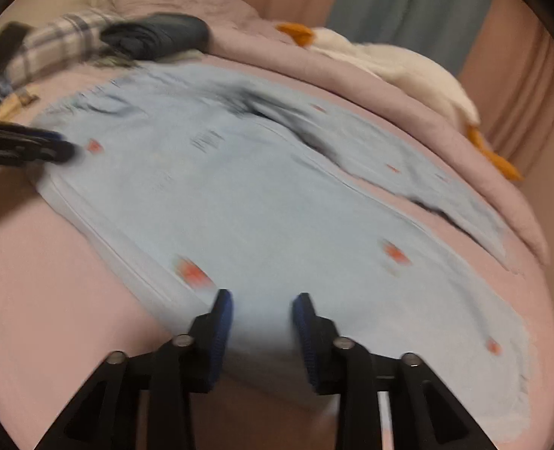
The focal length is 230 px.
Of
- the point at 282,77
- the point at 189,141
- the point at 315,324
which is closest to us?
the point at 315,324

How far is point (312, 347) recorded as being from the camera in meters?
0.08

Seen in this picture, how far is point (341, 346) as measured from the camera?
0.235 feet

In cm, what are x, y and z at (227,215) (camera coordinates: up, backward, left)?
(0.6, -13.3, 2.8)

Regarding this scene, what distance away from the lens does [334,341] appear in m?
0.08

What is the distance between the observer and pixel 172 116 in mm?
189

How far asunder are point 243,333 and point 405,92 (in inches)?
28.01

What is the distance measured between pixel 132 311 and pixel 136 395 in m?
0.04

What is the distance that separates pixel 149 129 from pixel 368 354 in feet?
0.71

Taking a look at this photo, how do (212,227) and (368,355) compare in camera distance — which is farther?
(212,227)

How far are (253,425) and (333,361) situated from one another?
0.05 meters

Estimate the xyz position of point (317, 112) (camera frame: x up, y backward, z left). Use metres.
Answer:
(0.167, -0.314, -0.061)

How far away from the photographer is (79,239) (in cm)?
9.6

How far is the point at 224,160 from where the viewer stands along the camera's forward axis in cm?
16.4

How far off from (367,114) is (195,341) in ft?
1.59

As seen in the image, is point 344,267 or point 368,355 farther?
point 344,267

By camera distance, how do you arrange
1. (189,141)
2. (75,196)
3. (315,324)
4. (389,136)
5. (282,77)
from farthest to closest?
1. (282,77)
2. (389,136)
3. (189,141)
4. (75,196)
5. (315,324)

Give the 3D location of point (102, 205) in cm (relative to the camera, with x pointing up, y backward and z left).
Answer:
(1.4, -11.2, 10.5)

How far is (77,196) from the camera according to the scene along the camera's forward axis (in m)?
0.11

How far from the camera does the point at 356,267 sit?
0.13 meters

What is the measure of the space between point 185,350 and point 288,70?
0.54 metres

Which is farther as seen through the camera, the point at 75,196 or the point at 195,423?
the point at 75,196

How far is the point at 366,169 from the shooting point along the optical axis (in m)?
0.24
